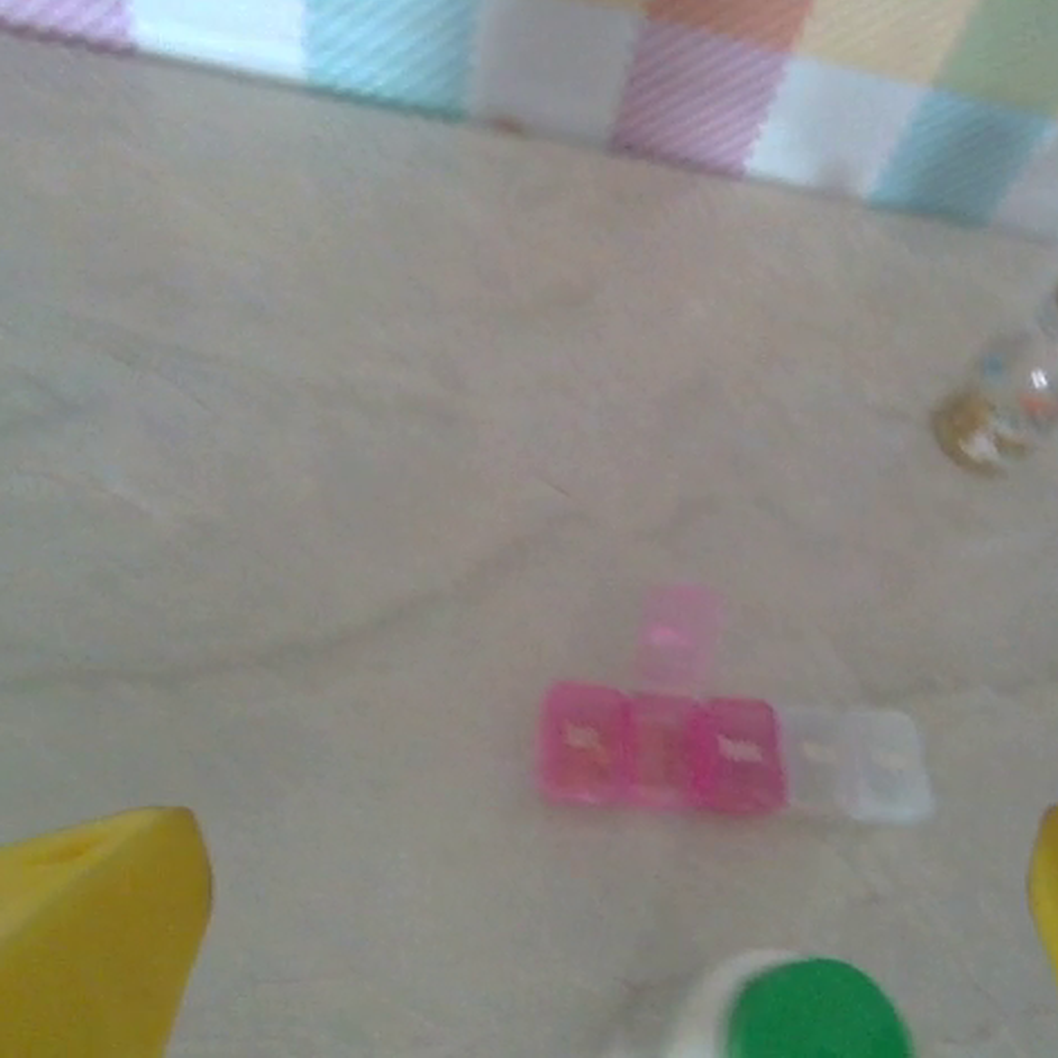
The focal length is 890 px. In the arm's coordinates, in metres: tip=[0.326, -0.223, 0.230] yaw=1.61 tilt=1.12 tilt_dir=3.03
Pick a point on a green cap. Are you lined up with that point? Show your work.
Green cap: at (807, 1007)
Where the gripper would land if lowered vertically: (406, 1057)
Error right in the picture ≈ 0.075 m
Error up in the picture ≈ 0.001 m
Picture right, in the arm's axes = (cos(yaw), sin(yaw)) = (cos(1.61), sin(1.61)) = (-0.039, 0.999)
Picture up, in the arm's axes = (-sin(yaw), cos(yaw)) = (-0.999, -0.039)
Move = error right × picture right + error up × picture up = 0.075 × (-0.039, 0.999) + 0.001 × (-0.999, -0.039) = (-0.004, 0.075) m
Goal = tip + move = (0.326, -0.223) + (-0.004, 0.075) = (0.322, -0.148) m
Distance to move = √((-0.004)² + 0.075²) = 0.075 m
Lined up (within 0.02 m)? 0.075 ≥ 0.02, so no
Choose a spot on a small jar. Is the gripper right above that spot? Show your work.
Small jar: at (1036, 371)
Where the gripper would land if lowered vertically: (406, 1057)
Error right in the picture ≈ 0.246 m
Error up in the picture ≈ 0.271 m
Picture right, in the arm's axes = (cos(yaw), sin(yaw)) = (cos(1.61), sin(1.61)) = (-0.039, 0.999)
Picture up, in the arm's axes = (-sin(yaw), cos(yaw)) = (-0.999, -0.039)
Move = error right × picture right + error up × picture up = 0.246 × (-0.039, 0.999) + 0.271 × (-0.999, -0.039) = (-0.280, 0.235) m
Goal = tip + move = (0.326, -0.223) + (-0.280, 0.235) = (0.046, 0.012) m
Distance to move = √((-0.280)² + 0.235²) = 0.366 m
Lined up (within 0.02 m)? 0.366 ≥ 0.02, so no
